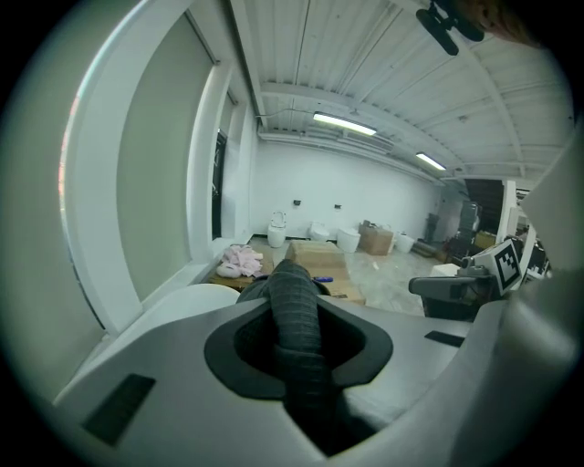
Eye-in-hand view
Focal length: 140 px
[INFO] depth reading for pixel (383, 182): 352 cm
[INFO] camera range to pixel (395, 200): 365 cm
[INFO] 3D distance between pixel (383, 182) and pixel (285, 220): 308 cm
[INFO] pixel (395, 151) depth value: 292 cm
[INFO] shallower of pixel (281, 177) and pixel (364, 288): pixel (364, 288)
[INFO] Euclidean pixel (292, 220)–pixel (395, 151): 340 cm
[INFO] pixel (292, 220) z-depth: 364 cm
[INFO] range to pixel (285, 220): 334 cm
